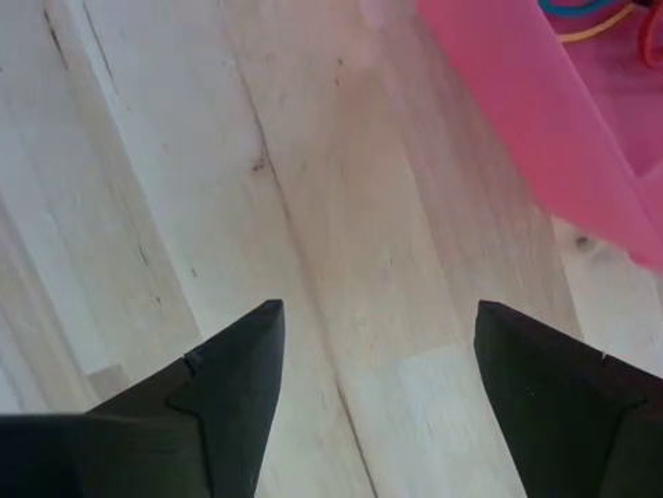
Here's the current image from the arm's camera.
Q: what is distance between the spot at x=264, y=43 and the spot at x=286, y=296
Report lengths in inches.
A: about 3.4 inches
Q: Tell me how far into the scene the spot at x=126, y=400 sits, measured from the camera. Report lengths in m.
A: about 0.062 meters
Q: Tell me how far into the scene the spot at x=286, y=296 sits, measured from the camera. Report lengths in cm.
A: about 16.0 centimeters
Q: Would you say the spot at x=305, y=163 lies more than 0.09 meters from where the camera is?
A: yes
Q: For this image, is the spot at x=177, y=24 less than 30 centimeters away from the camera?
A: yes
